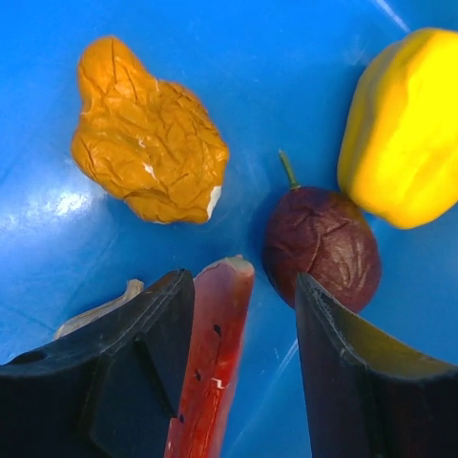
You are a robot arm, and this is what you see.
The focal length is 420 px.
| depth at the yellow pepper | 17 cm |
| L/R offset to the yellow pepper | Right 8 cm |
